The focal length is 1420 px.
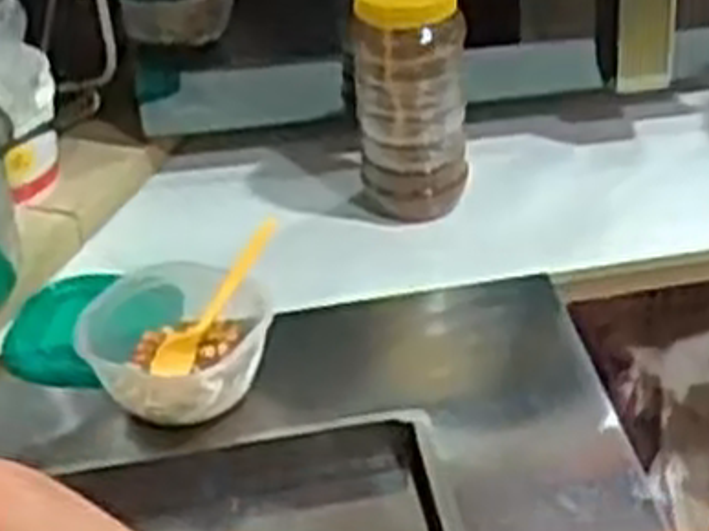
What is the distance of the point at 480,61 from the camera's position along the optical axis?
46.98 inches

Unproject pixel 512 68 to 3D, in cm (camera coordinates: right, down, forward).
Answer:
(13.3, -16.5, 118.9)

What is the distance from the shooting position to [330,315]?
975 mm

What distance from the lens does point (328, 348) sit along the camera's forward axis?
3.290ft

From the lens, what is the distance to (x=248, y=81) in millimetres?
1238

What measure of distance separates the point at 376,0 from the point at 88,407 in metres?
0.33

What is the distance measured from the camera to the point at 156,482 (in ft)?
2.75

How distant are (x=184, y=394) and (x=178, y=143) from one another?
32.9 cm

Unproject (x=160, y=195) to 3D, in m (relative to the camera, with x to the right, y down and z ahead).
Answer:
(-0.151, -0.055, 1.112)

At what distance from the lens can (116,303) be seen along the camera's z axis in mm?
913

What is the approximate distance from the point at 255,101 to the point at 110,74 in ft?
0.44

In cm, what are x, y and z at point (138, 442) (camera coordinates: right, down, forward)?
(-13.6, 11.2, 89.9)

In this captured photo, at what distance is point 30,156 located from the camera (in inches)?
40.41

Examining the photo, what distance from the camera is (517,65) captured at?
3.937ft

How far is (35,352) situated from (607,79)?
1.690ft

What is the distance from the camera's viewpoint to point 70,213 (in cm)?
103.8
